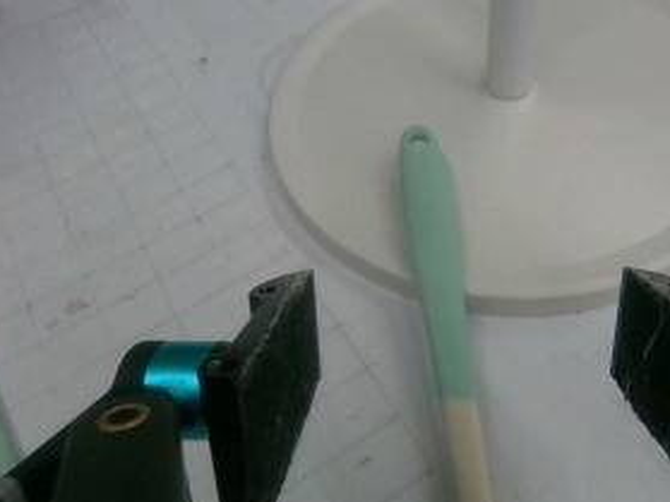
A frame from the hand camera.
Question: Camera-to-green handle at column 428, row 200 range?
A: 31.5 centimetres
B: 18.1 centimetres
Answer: B

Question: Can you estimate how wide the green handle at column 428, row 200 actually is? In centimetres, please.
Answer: 1.6 centimetres.

